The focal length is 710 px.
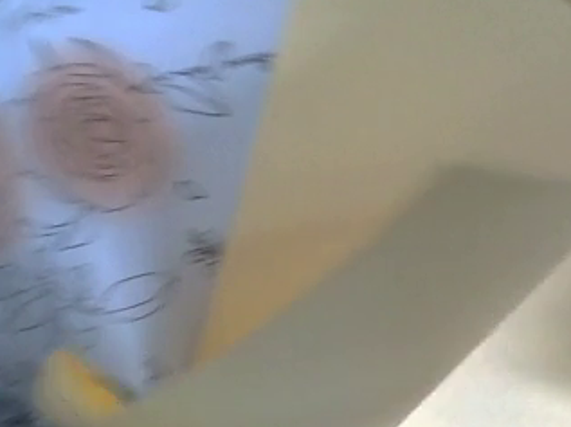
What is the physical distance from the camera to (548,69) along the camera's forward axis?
0.09 meters

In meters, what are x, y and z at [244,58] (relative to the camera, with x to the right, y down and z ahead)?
(-0.006, -0.023, 0.107)

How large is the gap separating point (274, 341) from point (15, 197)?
5.8 cm

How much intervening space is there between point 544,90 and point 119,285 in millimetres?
84

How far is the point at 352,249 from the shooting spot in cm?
11.1

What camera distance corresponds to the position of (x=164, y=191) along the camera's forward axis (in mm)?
122

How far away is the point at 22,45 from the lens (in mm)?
124

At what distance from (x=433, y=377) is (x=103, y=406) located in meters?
0.07

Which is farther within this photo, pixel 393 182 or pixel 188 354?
pixel 188 354

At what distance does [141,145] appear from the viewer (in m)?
0.12

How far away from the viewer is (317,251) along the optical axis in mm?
114

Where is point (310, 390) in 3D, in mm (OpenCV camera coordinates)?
(4, 31, 123)

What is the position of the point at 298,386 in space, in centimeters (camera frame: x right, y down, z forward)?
(0.2, 3.1, 12.3)

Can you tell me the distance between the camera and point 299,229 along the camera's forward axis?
11.4 centimetres

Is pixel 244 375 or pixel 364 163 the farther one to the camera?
pixel 244 375

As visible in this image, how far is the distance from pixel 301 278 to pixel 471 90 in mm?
42

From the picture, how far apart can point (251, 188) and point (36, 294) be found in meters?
0.06

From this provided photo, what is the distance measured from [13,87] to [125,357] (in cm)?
5.5

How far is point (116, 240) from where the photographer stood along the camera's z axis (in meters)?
0.13

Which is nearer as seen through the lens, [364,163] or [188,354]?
[364,163]

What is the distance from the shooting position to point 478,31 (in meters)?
0.09
